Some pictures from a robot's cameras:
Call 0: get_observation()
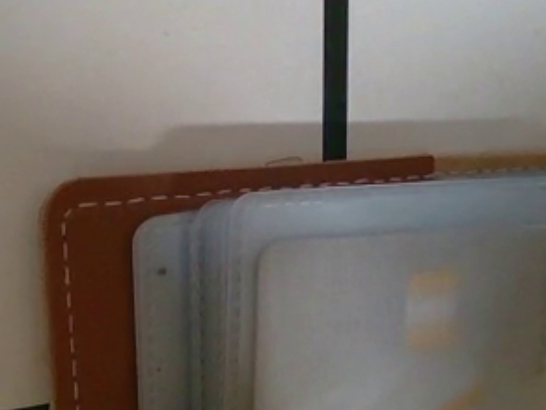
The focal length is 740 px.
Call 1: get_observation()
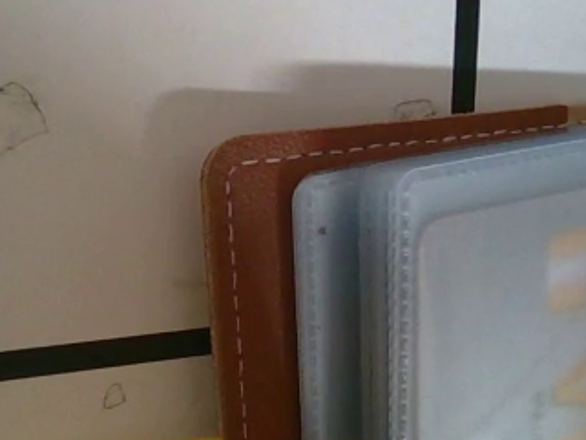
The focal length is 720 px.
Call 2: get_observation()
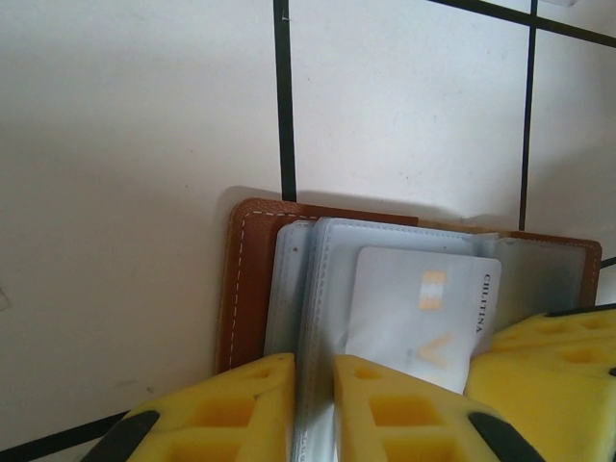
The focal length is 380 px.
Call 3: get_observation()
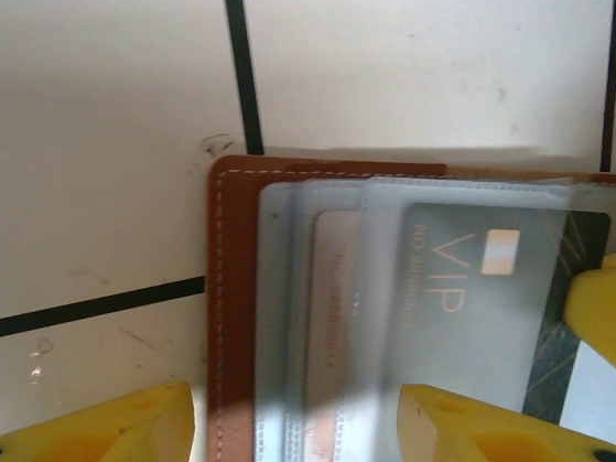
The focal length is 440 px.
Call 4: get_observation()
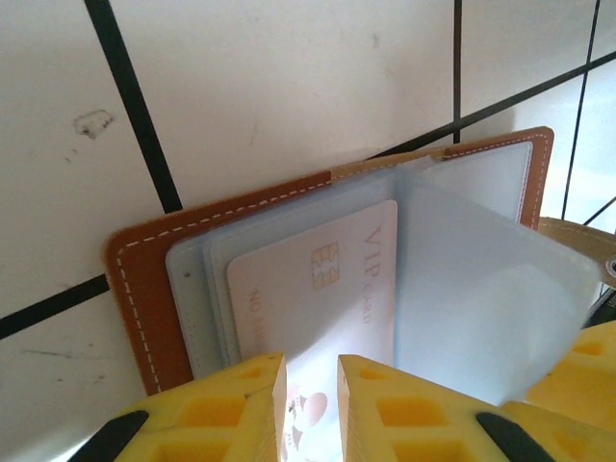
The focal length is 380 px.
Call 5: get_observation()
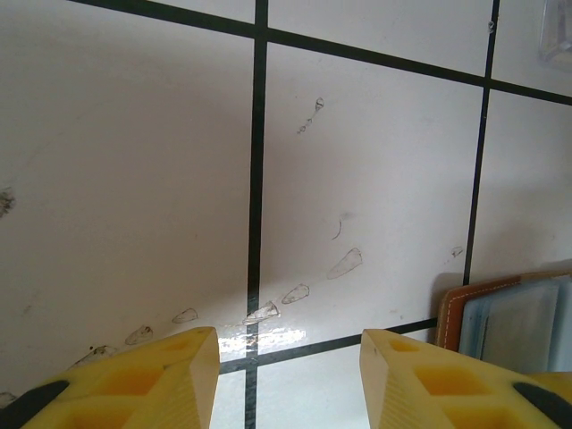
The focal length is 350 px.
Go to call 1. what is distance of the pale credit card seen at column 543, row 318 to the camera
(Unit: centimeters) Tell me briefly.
Its depth is about 10.1 cm.

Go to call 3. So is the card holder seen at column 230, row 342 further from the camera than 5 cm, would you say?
yes

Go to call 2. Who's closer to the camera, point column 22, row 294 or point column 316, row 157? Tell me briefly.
Point column 22, row 294 is in front.

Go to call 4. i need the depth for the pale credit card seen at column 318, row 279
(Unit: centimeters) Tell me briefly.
Its depth is about 9.5 cm.

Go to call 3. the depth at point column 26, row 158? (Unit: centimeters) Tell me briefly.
Maybe 8.1 cm.

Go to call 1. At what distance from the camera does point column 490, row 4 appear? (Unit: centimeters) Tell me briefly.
Approximately 10.4 cm.

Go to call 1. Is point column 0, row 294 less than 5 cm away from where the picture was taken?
no

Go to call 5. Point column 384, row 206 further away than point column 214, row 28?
yes

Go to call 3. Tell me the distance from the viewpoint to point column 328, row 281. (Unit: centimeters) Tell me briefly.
Close to 9.6 cm.

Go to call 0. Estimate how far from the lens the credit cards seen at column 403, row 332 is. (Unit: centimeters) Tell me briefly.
That's 10.2 cm.

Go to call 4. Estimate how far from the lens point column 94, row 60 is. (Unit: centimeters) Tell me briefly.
About 6.6 cm.

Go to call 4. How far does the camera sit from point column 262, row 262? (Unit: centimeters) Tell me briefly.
Its depth is about 8.5 cm.

